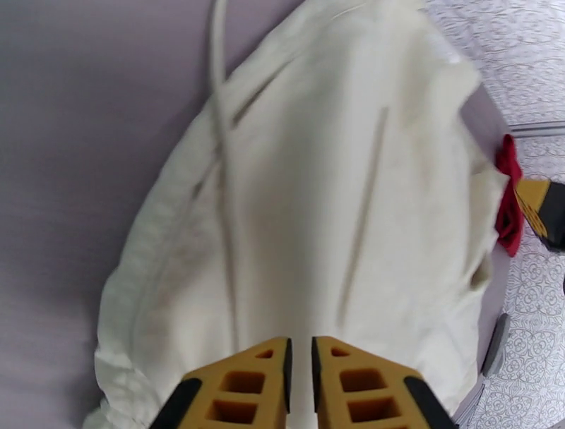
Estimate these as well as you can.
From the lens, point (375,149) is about 19.1 cm away.
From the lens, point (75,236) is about 9.0 cm away.
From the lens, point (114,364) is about 9.5 cm away.
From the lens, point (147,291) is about 10.9 cm away.
